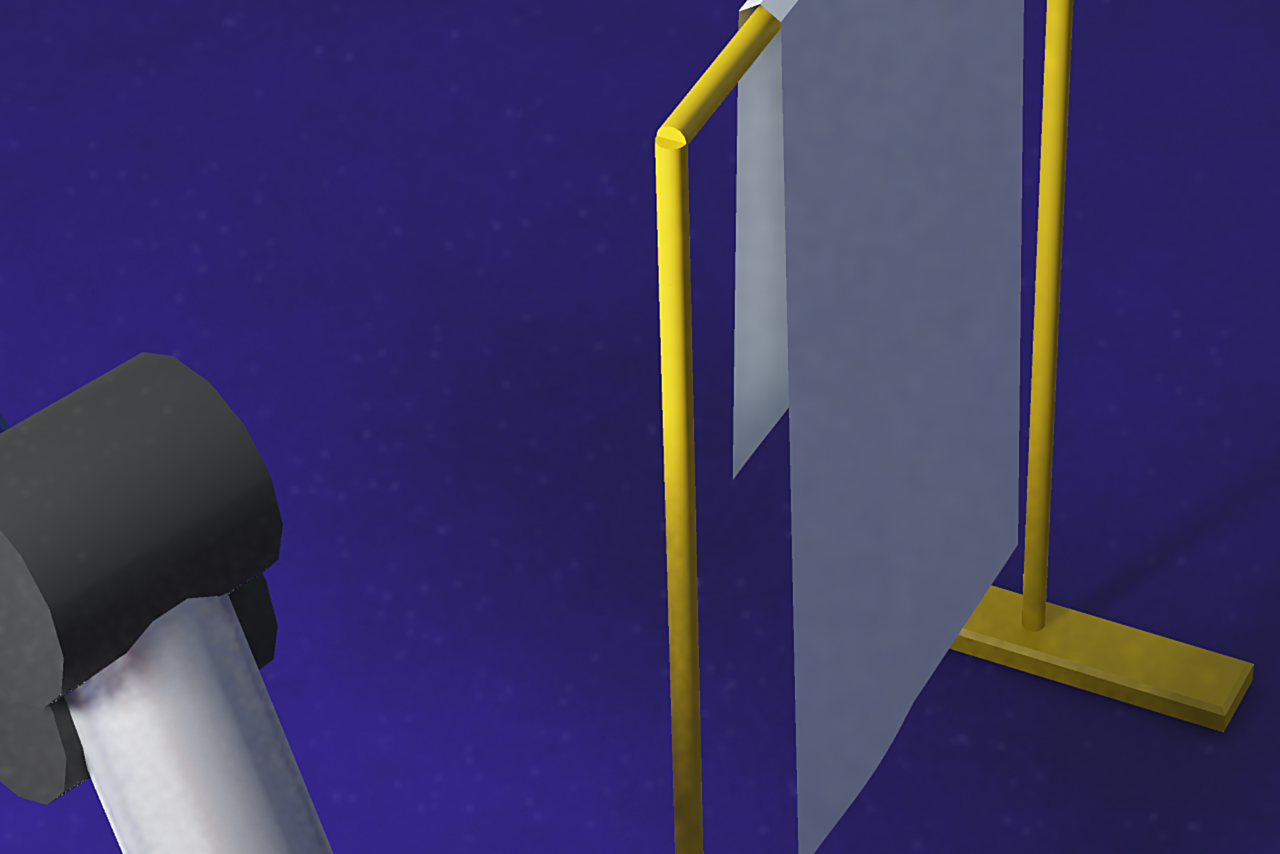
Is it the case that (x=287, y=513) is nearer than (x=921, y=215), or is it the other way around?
(x=921, y=215)

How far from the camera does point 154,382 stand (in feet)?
3.74

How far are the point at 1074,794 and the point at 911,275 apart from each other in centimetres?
29.3

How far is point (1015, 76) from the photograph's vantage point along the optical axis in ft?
4.61

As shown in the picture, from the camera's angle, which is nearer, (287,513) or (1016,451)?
(1016,451)

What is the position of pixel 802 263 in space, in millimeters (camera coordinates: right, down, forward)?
(46, -47, 1274)

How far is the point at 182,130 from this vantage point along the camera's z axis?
6.250ft

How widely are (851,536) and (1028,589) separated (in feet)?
0.85

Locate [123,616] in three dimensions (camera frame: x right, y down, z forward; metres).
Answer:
(-0.129, 0.047, 1.119)

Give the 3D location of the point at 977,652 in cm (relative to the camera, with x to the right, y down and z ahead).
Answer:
(12.4, 8.3, 163.6)

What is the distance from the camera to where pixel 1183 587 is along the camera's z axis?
1.67 metres

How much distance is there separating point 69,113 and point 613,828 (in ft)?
1.63

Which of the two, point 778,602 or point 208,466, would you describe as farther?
point 778,602

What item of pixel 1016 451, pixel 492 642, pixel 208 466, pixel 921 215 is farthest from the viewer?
pixel 492 642

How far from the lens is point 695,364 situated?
1.77 m

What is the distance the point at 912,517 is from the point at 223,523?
35.0cm

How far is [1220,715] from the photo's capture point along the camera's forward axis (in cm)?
159.9

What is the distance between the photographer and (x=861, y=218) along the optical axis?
1.31 meters

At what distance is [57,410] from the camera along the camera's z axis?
3.735 feet

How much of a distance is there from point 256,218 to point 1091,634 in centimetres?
42.7

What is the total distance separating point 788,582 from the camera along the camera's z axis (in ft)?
5.49

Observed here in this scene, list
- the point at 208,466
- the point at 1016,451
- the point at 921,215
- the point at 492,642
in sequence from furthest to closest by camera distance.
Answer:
1. the point at 492,642
2. the point at 1016,451
3. the point at 921,215
4. the point at 208,466

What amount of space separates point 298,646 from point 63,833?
123mm
